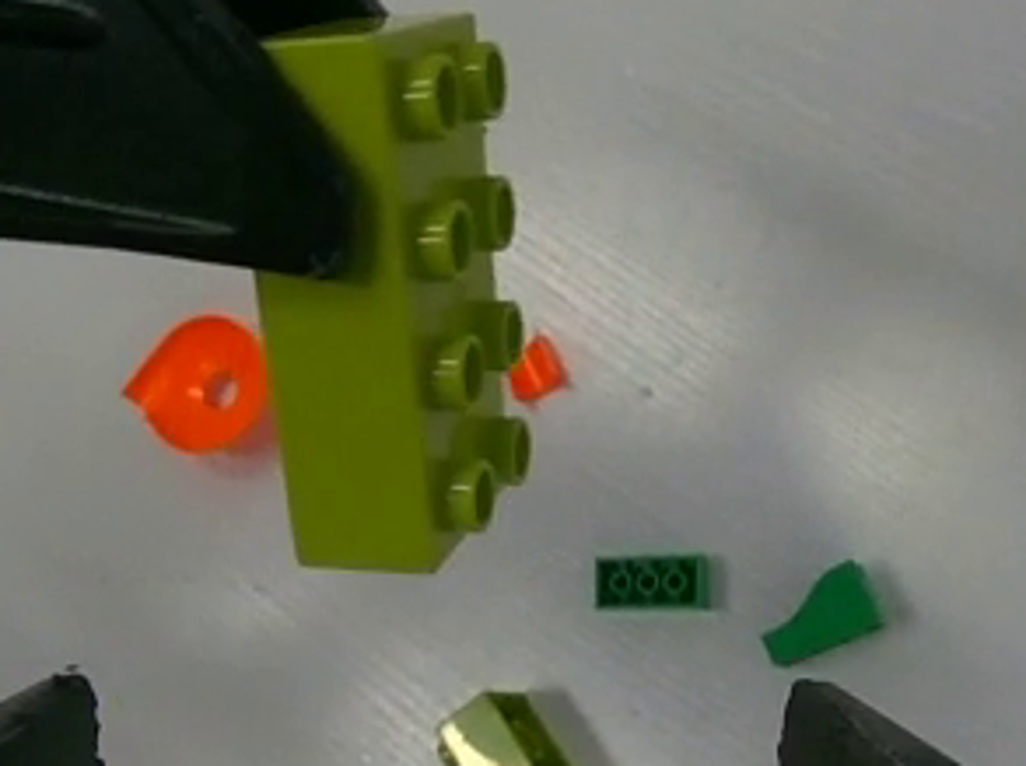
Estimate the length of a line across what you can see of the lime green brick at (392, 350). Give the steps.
Real size ≈ 6.3 cm
Endpoints: (368, 26), (410, 573)
Size in pixels = √((410 − 368)² + (573 − 26)²) = 549 px
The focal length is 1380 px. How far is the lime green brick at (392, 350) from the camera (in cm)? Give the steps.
Depth = focal length × real size / size in pixels = 1380 × 6.3 / 549 = 15.8 cm
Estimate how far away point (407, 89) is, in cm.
14.9
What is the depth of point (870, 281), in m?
0.395
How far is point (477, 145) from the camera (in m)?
0.168
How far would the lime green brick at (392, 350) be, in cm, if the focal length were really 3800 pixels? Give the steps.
Depth = focal length × real size / size in pixels = 3800 × 6.3 / 549 = 43.6 cm
